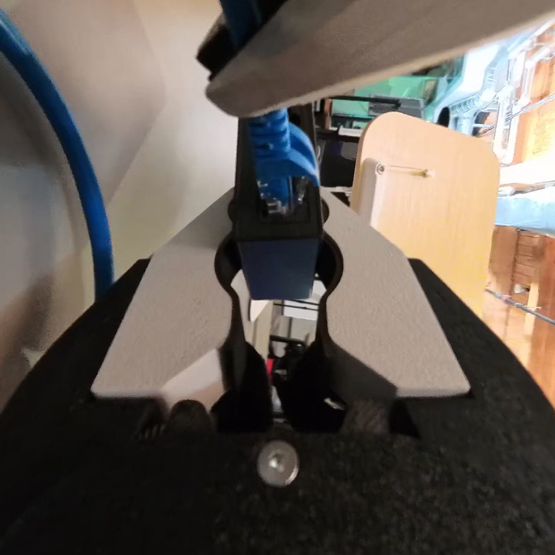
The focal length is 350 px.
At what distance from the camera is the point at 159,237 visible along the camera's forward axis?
0.173 meters

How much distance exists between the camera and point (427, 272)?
0.090 metres

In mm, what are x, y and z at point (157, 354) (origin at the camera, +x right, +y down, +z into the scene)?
(-24, 14, 73)

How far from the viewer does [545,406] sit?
0.209 feet

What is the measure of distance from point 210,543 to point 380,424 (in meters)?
0.030

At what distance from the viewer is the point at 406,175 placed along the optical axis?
0.406 meters

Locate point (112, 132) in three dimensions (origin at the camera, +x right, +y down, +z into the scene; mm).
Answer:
(-61, -55, 122)

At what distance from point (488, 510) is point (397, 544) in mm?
13

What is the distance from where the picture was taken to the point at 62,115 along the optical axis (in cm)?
8.8

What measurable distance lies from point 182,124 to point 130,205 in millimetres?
61

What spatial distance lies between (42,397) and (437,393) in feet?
0.232

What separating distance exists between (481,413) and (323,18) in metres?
0.066

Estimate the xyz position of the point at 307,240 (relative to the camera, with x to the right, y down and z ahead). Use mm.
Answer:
(8, -11, 88)

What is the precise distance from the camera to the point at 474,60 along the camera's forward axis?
4342mm

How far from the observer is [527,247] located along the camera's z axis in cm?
463.1

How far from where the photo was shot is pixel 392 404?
6.7 cm

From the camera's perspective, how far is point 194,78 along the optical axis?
0.179 metres
